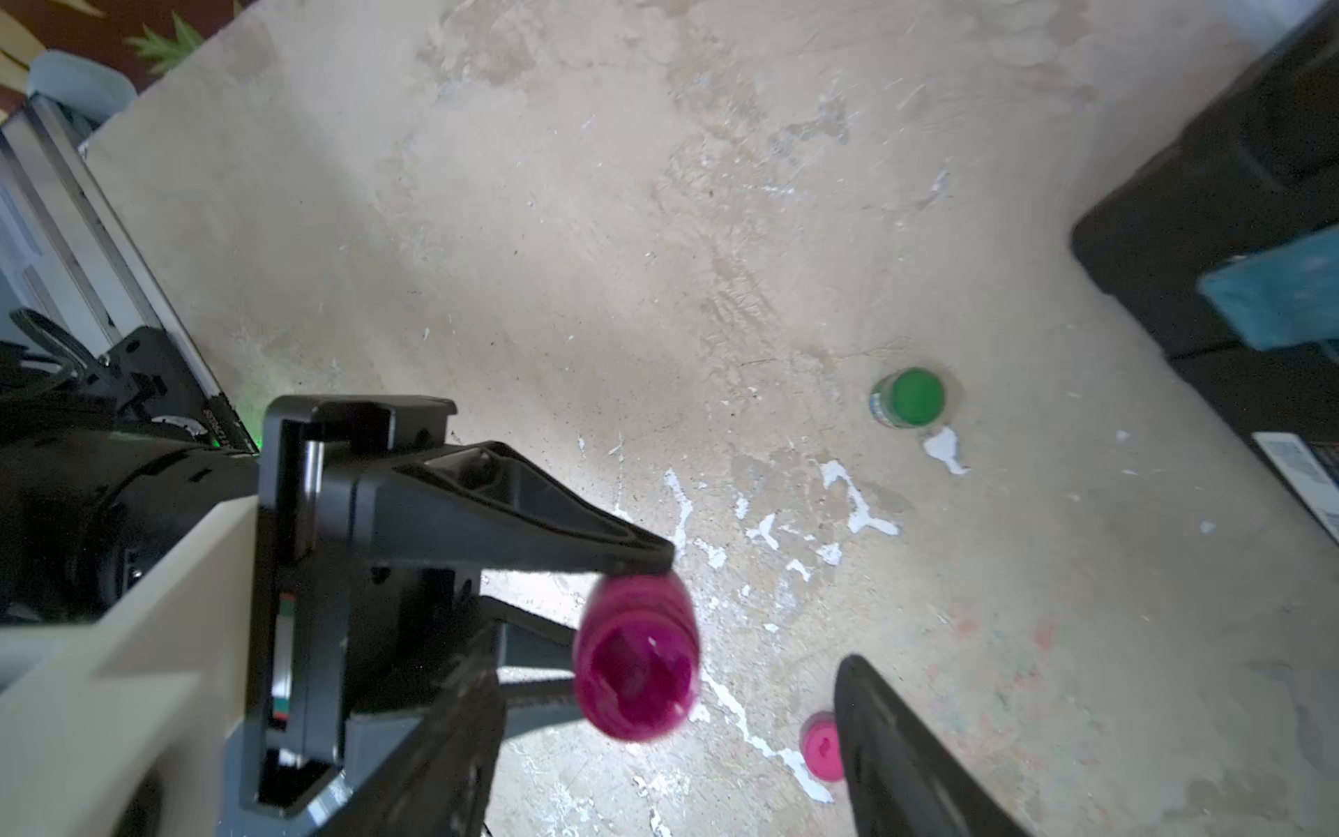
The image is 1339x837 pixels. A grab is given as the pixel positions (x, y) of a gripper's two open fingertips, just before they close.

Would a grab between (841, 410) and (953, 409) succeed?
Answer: Yes

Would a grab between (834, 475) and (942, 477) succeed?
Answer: No

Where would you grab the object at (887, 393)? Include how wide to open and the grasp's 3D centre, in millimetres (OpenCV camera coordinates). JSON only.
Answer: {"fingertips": [[884, 360], [909, 446]], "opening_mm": 54, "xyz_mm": [148, -9, 303]}

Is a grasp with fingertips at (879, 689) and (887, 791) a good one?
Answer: No

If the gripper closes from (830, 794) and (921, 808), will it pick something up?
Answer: No

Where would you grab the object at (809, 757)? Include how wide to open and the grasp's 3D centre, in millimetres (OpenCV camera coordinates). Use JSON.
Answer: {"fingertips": [[784, 747], [845, 744]], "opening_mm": 38, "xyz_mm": [93, 193, 296]}

